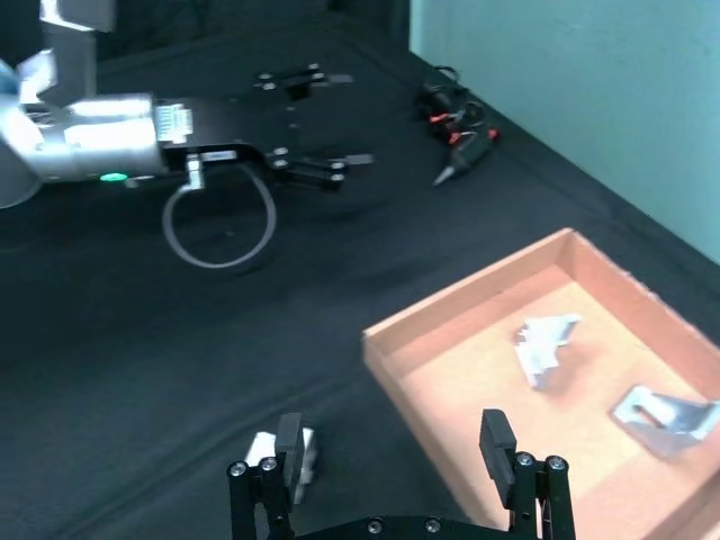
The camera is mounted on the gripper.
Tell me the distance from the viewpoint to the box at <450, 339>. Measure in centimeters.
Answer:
34.1 cm
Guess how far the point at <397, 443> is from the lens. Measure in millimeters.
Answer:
292 mm
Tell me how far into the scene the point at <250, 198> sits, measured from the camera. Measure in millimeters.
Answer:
437 mm
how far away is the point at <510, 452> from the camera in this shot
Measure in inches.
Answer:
5.6 in
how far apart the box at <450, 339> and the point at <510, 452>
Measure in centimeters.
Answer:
20.1 cm
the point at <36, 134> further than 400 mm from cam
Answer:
no
